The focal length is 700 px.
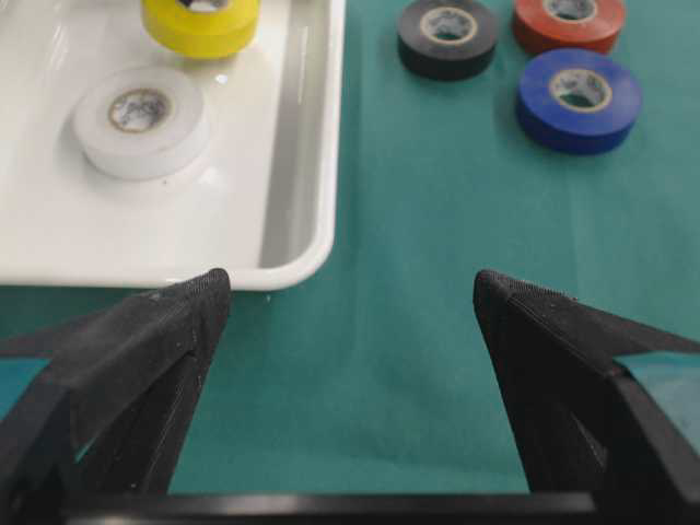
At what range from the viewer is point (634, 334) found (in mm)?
113

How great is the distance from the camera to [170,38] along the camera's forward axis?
42.8 centimetres

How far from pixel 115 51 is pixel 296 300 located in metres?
0.23

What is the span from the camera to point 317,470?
0.32 meters

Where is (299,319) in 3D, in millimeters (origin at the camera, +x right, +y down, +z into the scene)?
(-21, 33, 364)

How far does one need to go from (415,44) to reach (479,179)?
0.348 ft

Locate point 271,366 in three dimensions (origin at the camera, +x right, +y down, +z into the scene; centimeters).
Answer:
(-3.4, 5.5, 35.0)

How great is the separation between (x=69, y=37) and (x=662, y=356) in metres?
0.48

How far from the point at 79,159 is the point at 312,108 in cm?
14.5

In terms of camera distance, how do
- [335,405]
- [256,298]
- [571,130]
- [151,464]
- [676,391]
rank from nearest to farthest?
[676,391] < [151,464] < [335,405] < [256,298] < [571,130]

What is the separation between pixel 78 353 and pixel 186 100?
13.27 inches

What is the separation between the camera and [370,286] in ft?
1.23

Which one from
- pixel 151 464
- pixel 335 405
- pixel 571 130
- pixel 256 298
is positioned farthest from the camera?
pixel 571 130

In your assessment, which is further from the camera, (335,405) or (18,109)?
(18,109)

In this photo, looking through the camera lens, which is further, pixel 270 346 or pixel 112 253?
pixel 112 253

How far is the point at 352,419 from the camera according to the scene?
1.098ft

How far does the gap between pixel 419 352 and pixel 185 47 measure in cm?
23.7

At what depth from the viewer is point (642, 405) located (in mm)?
90

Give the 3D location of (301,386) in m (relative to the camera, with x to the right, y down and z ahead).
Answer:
(-0.019, 0.064, 0.344)

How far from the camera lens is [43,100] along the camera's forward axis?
0.45 metres

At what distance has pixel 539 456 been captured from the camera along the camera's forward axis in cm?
12.8

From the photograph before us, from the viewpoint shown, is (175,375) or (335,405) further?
(335,405)

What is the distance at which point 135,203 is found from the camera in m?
0.40
